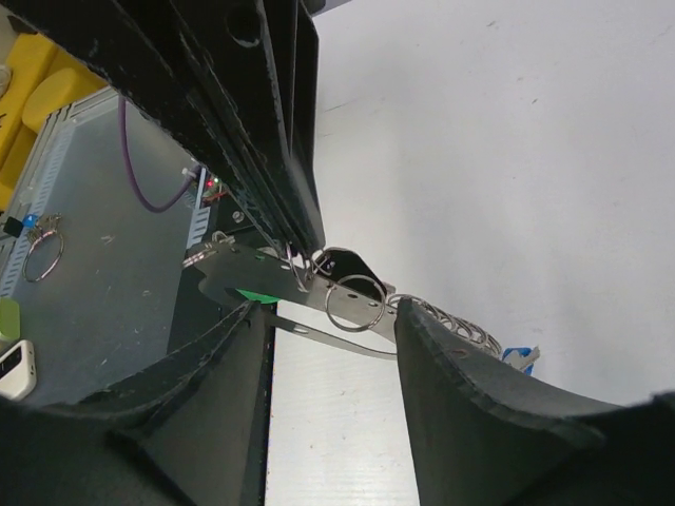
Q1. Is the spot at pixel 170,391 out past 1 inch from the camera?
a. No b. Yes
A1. b. Yes

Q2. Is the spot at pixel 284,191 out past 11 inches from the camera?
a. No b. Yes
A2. a. No

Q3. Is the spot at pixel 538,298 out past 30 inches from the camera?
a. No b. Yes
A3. a. No

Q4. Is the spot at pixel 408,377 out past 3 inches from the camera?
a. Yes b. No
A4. a. Yes

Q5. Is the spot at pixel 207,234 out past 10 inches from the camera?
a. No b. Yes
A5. b. Yes

